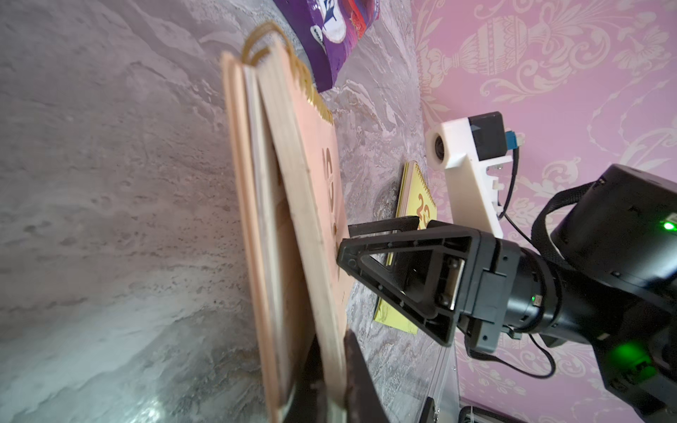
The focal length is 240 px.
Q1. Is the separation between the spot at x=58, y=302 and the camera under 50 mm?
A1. nope

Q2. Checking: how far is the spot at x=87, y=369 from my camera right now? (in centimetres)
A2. I'd estimate 9.3 cm.

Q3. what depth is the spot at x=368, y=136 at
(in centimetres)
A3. The spot at x=368, y=136 sits about 27.3 cm away.

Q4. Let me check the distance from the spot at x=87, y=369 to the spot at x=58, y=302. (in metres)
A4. It comes to 0.028 m.

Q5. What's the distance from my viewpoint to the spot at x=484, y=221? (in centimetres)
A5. It's roughly 16.8 cm from the lens.

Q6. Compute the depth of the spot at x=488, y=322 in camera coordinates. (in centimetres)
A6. Its depth is about 13.7 cm.

